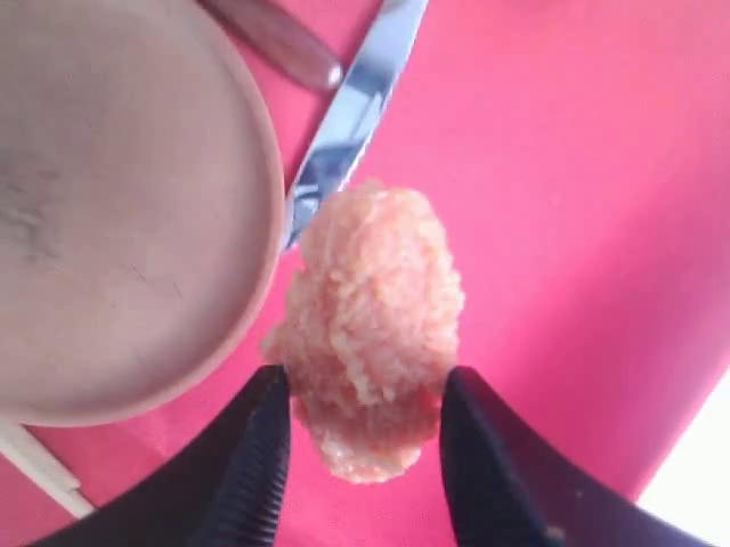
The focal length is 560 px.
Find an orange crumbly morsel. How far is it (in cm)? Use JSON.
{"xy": [371, 309], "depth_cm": 10.3}
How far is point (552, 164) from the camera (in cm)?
18.8
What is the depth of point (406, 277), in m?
0.103
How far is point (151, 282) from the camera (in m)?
0.186
